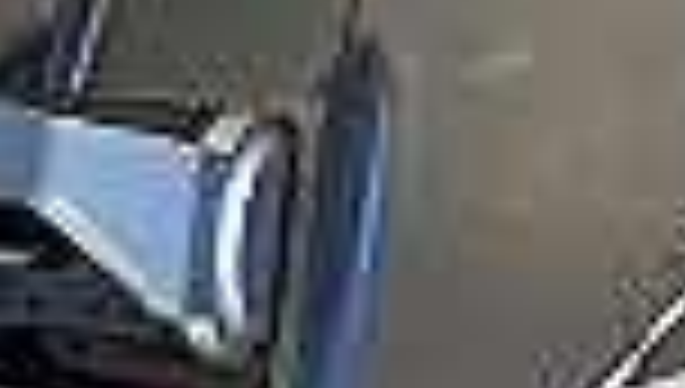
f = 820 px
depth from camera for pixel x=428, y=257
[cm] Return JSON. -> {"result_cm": 39.9}
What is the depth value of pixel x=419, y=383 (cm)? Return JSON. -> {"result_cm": 38.6}
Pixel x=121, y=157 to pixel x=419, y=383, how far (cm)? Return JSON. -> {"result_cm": 17.3}
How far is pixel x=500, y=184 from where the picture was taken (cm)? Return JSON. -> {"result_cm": 39.7}
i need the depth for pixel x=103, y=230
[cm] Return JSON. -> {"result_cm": 31.3}
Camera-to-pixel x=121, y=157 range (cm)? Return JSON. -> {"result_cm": 31.7}
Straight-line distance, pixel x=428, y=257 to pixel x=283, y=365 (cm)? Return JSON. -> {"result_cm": 8.7}
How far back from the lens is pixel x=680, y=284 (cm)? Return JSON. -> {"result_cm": 36.1}
